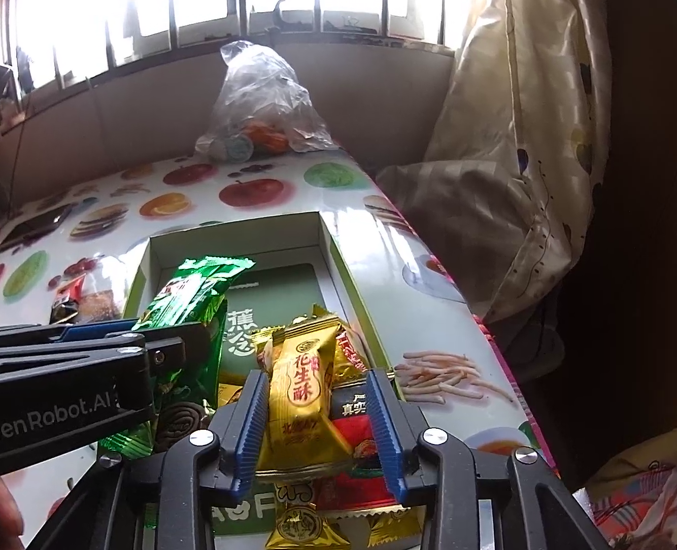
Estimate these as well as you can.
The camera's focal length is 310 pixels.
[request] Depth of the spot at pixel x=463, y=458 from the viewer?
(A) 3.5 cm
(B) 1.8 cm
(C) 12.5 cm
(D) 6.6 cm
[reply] D
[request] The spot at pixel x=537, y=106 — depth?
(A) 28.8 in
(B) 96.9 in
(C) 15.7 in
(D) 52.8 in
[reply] C
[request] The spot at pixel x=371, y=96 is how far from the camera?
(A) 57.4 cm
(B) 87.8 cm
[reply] A
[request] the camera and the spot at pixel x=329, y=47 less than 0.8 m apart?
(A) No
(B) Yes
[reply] B
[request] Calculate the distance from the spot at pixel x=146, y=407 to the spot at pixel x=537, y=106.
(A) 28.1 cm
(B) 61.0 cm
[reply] B
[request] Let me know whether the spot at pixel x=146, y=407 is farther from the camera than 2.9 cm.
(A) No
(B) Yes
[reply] B
